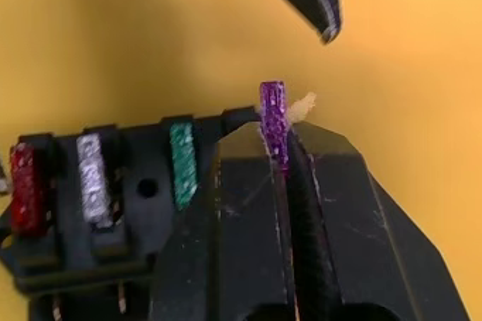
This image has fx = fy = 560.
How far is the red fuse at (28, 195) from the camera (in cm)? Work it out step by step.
Physical size ≈ 2.1 cm
Endpoints: (28, 144), (28, 235)
Size in pixels = 235 − 144 = 91 px
Depth = focal length × physical size ÷ size in pixels = 560 × 2.1 ÷ 91 = 12.9 cm
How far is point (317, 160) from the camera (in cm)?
7.8
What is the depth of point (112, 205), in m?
0.131
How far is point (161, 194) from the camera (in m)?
0.135
